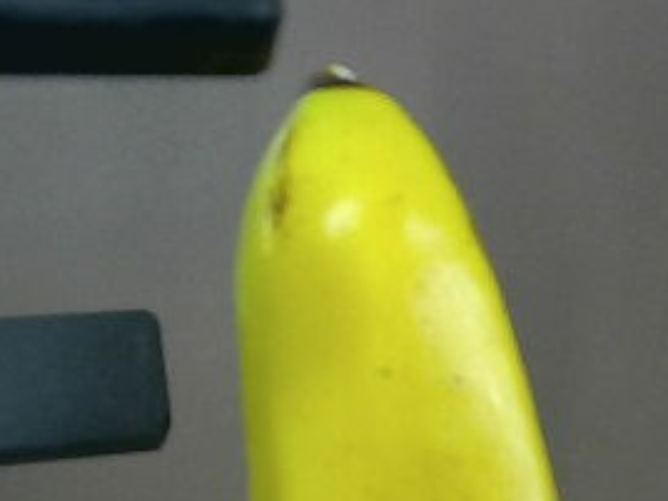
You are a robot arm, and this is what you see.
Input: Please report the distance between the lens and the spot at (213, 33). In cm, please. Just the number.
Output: 12.4
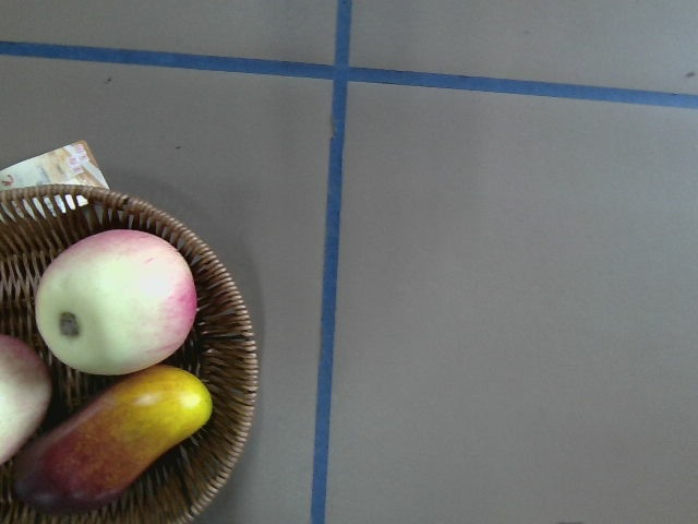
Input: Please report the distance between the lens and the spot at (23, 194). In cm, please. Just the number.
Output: 30.0
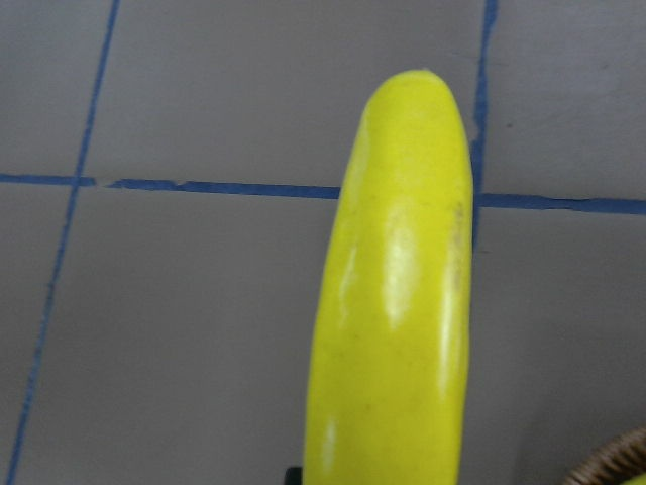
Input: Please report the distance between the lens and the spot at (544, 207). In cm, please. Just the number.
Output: 32.4
